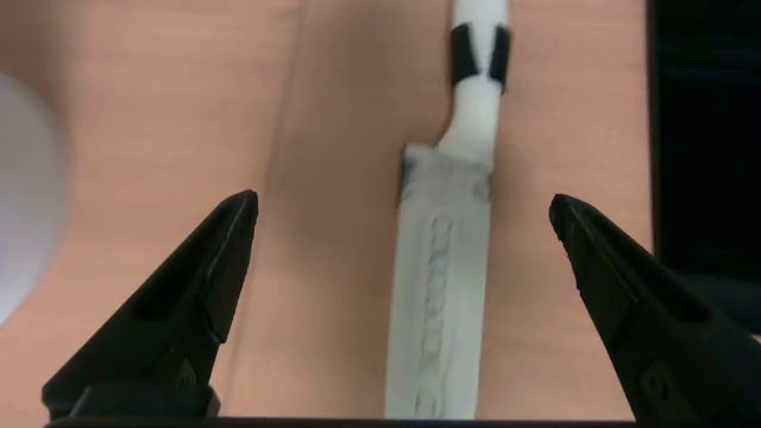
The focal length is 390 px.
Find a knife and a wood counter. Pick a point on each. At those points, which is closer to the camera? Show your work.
Knife: pixel (442, 296), depth ≈ 18.5 cm
Wood counter: pixel (178, 96), depth ≈ 23.2 cm
Compare the depths: 18.5 < 23.2
Closer: knife
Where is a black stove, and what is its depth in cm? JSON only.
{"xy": [708, 119], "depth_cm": 21.7}
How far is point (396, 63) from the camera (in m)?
0.236
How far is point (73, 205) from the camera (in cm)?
21.3
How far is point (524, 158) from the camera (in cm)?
21.7
